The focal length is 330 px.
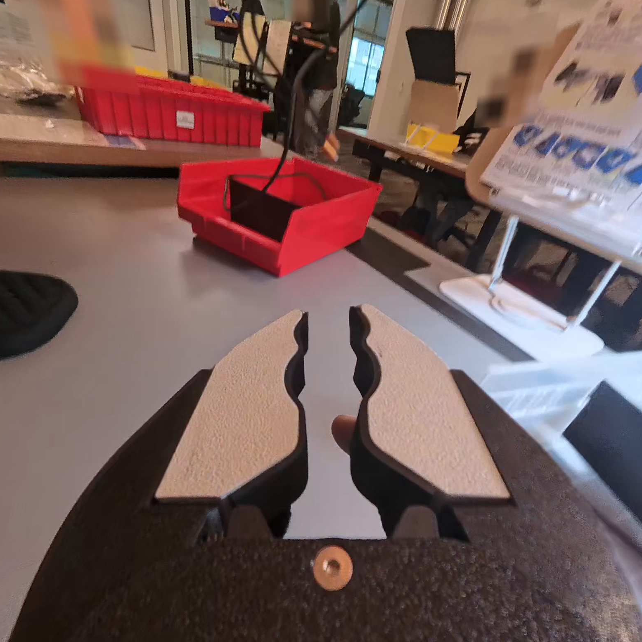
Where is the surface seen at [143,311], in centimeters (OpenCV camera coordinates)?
(-19.8, -1.0, 38.3)

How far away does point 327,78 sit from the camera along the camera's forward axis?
3463 mm

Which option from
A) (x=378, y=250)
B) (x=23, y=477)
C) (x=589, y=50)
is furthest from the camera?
(x=378, y=250)

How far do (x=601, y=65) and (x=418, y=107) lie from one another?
193.3 centimetres

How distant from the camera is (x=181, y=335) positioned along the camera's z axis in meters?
0.359

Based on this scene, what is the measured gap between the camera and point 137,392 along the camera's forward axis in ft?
0.960

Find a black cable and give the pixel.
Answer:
(292, 101)

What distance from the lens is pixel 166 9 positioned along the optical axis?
5.160 meters

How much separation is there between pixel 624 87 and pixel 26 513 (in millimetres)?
691

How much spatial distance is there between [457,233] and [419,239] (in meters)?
0.768

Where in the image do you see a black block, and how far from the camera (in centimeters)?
[258,206], 57.3 centimeters

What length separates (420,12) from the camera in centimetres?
438.3

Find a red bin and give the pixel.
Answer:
[322, 216]

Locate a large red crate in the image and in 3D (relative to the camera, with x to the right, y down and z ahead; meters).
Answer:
(168,114), at (-0.350, -0.476, 0.805)

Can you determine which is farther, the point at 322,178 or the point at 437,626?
the point at 322,178

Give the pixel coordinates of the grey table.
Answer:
[108, 324]

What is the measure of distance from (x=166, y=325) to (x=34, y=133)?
59.6 centimetres

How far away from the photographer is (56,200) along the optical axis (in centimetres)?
58.1

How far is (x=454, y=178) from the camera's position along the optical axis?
179.4cm

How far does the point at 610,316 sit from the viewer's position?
1.978 m

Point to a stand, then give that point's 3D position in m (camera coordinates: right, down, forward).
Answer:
(622, 131), at (0.354, -0.221, 0.385)

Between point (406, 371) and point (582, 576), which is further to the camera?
point (406, 371)

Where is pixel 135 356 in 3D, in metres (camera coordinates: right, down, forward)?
(-0.177, 0.035, 0.326)
